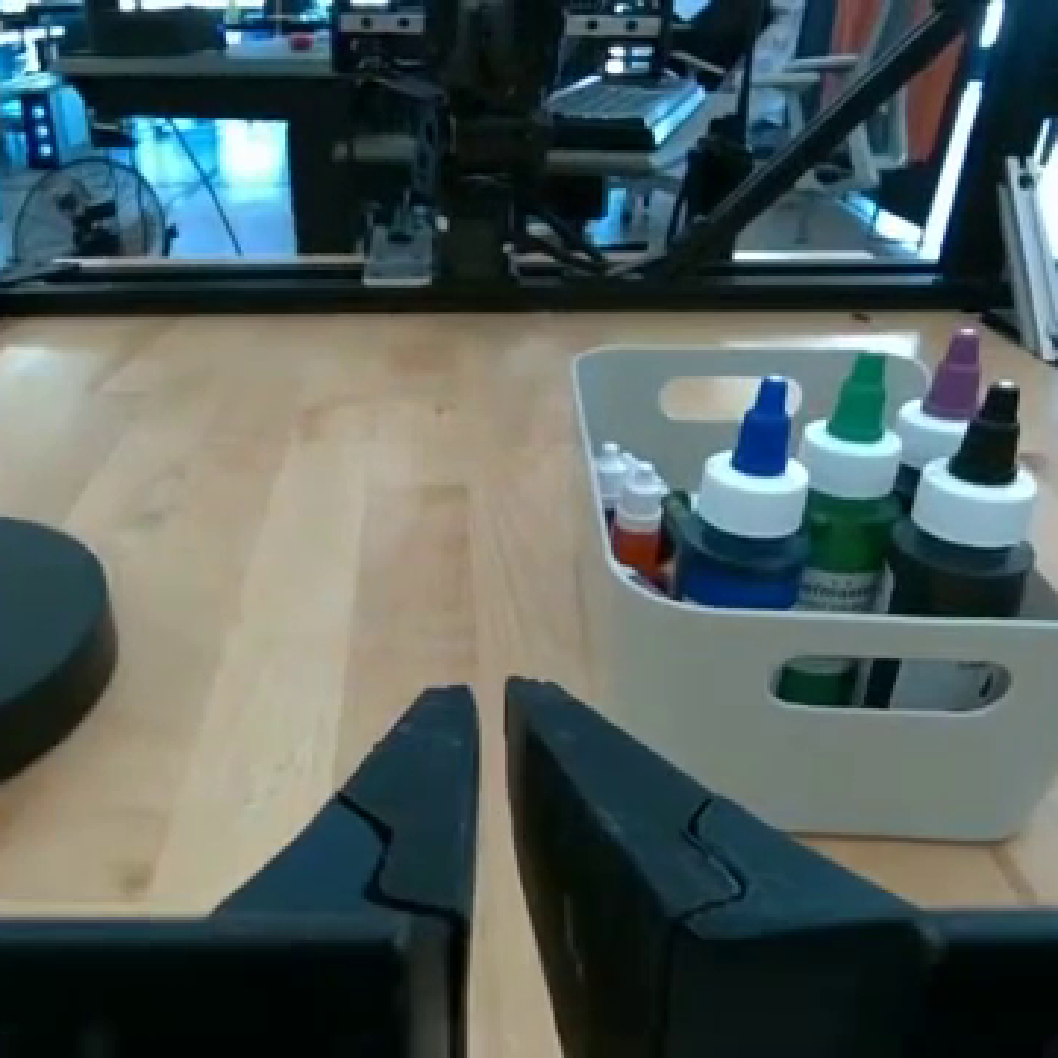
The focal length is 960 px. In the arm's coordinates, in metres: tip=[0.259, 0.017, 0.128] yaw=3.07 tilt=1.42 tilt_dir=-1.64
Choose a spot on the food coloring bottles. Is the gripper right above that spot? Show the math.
Food coloring bottles: pixel (856, 530)
Spot straight below the gripper: below the image
Offset right in the image ≈ 0.116 m
Offset up in the image ≈ 0.144 m
Image right, in the arm's axes = (cos(yaw), sin(yaw)) = (cos(3.07), sin(3.07)) = (-0.997, 0.072)
Image up, in the arm's axes = (-sin(yaw), cos(yaw)) = (-0.072, -0.997)
Move = offset right × image right + offset up × image up = 0.116 × (-0.997, 0.072) + 0.144 × (-0.072, -0.997) = (-0.126, -0.135) m
New position = tip + move = (0.259, 0.017) + (-0.126, -0.135) = (0.133, -0.118) m
Length of the move = √((-0.126)² + (-0.135)²) = 0.185 m
Lined up (within 0.02 m)? 0.185 ≥ 0.02, so no
